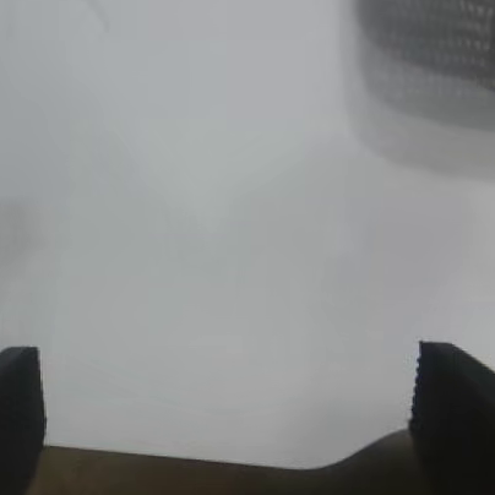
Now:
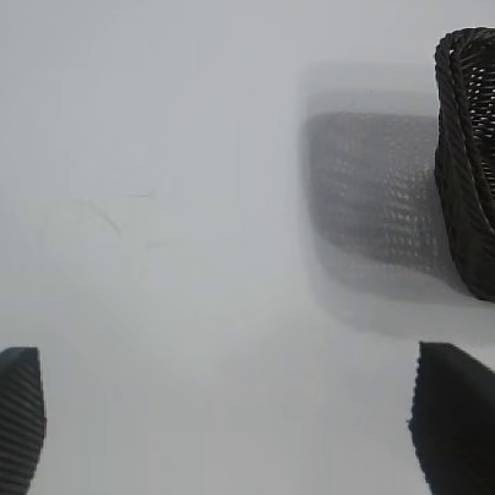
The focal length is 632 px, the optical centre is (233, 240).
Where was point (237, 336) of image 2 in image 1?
[253, 168]
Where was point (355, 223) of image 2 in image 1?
[412, 17]
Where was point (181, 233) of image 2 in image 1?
[189, 25]
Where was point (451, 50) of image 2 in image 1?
out of view
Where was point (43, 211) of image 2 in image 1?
out of view
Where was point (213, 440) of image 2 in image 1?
[222, 291]
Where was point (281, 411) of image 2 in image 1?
[300, 260]
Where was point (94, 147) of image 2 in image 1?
out of view
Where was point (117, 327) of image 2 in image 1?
[110, 152]
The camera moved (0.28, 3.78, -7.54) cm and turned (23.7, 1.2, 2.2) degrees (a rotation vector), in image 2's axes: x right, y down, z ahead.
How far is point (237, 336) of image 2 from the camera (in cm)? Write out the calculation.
In image 1: (253, 168)
Lens distortion: small
Without the rotation = (253, 168) rotated by (-23.7, -1.2, -2.2) degrees = (242, 435)
Parallax in y = 435 - 336 = 99 px
Pixels from centre = 435 - 240 = 195 px
Depth = (focal length × move down - pixels from centre × move ahead) / parallax = (632 × 3.78 - 195 × (-7.54)) / 99 = (2388.96 - (-1470.3)) / 99 = 3859.26 / 99 = 39.0 cm
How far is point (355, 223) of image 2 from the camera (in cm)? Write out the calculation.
In image 1: (412, 17)
Lens distortion: small
Without the rotation = (412, 17) rotated by (-23.7, -1.2, -2.2) degrees = (385, 282)
Parallax in y = 282 - 223 = 59 px
Pixels from centre = 282 - 240 = 42 px
Depth = (focal length × move down - pixels from centre × move ahead) / parallax = (632 × 3.78 - 42 × (-7.54)) / 59 = (2388.96 - (-316.68)) / 59 = 2705.64 / 59 = 45.9 cm
